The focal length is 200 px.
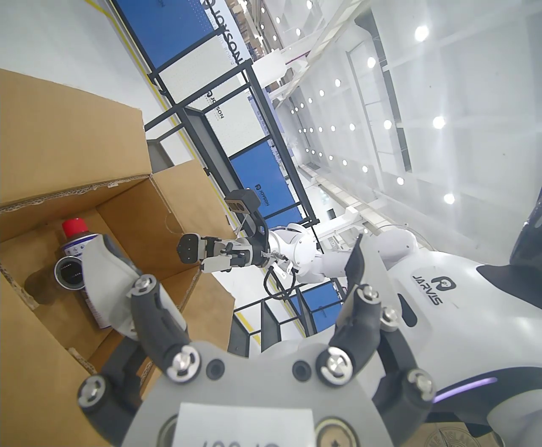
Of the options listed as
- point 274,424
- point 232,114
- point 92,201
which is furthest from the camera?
point 232,114

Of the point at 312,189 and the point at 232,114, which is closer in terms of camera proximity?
the point at 232,114

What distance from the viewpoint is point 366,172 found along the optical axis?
6296 mm

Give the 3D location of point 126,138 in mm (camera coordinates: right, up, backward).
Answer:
(-218, 146, -324)

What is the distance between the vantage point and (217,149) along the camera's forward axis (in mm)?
1210

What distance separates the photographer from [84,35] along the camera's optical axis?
5.146 feet

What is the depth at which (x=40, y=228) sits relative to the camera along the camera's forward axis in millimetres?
308

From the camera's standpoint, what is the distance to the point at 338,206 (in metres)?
6.815

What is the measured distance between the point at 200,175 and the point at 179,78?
2.913 m

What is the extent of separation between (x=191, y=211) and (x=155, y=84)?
3023 mm

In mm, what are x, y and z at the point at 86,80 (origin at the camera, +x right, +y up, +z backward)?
(-1317, 1119, -1426)

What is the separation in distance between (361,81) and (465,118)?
250.3 cm

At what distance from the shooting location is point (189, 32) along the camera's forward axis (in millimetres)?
2345

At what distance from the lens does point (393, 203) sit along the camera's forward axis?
5.777 meters

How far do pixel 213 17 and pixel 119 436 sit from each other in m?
3.461

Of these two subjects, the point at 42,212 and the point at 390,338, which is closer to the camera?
the point at 390,338

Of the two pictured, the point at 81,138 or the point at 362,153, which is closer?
the point at 81,138

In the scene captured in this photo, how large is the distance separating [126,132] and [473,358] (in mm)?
623

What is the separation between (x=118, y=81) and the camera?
1.826 metres

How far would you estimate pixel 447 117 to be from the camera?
374.6 cm

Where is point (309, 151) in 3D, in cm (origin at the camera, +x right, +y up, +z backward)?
(179.0, 269.8, -717.9)

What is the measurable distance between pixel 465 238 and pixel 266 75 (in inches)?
241.23

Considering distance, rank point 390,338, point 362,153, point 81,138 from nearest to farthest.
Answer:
point 390,338
point 81,138
point 362,153
